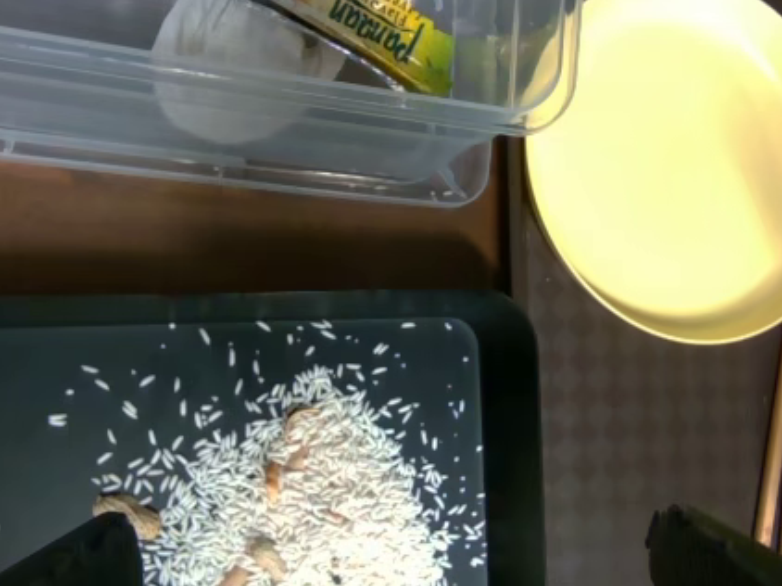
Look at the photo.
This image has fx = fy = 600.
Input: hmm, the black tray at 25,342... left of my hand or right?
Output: Left
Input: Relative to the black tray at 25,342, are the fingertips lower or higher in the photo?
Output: Lower
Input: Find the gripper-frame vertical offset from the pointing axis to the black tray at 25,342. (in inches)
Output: 1.5in down
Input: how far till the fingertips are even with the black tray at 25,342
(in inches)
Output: About 5.6in
